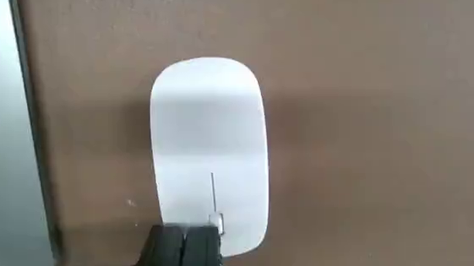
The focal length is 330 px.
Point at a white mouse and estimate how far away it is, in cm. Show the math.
Position in the image: (208, 122)
Edge pixels: (154, 161), (267, 152)
Apparent size = sqrt((267 - 154)^2 + (161 - 152)^2) = 113 px
True size ≈ 6.0 cm
Depth = focal length * true size / apparent size = 330 * 6.0 / 113 = 17.5 cm
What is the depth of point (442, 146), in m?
0.187
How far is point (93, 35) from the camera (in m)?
0.168
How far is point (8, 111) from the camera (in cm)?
16.7
